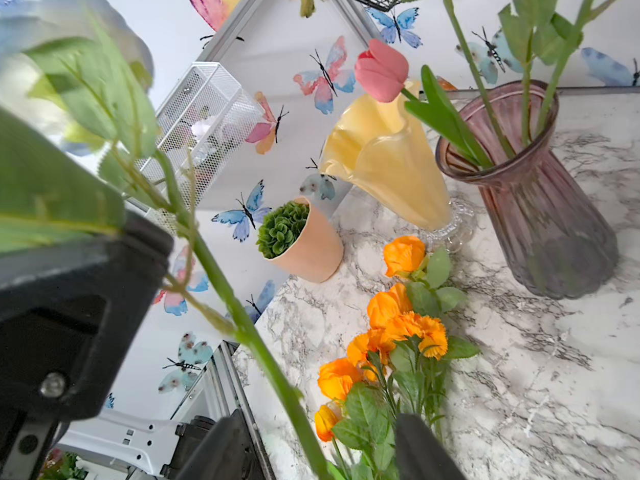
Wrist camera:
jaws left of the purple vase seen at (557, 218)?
yes

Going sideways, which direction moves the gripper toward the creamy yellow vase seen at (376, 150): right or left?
right

